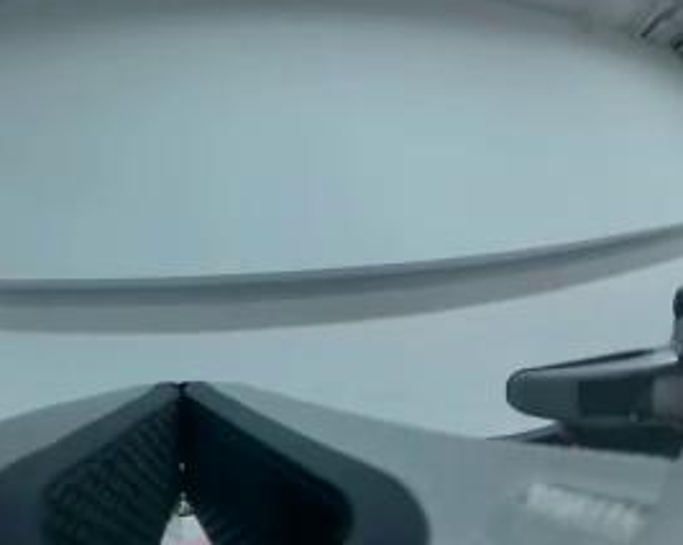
(1) What distance is the surface at x=356, y=264 from the camera at? Answer in a sentence.
Solution: From the viewpoint of this photo, the surface at x=356, y=264 is 129 centimetres away.
(2) How far back from the lens is the surface at x=290, y=190? Answer in a sentence.
Solution: The photo places the surface at x=290, y=190 at a depth of 130 centimetres.
(3) quick check: the surface at x=492, y=218 or the surface at x=85, y=139 closer to cam? Answer in a sentence.
Solution: Of the surface at x=492, y=218 and the surface at x=85, y=139, the shallower in depth is the surface at x=85, y=139.
